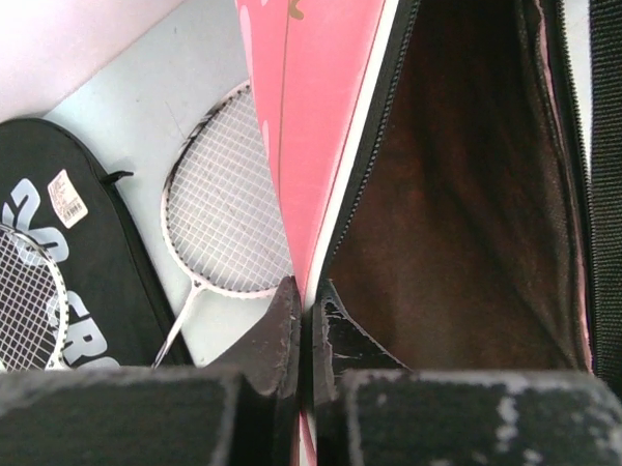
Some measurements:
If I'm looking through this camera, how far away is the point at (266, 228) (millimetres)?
I'd say 449 mm.
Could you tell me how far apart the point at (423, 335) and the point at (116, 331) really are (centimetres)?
Roughly 36.3 cm in a straight line.
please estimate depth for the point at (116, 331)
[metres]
Around 0.468 m.
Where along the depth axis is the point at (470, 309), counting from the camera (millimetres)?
Close to 220 mm.
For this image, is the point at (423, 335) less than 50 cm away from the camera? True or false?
True
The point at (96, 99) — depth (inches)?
Its depth is about 21.1 in.
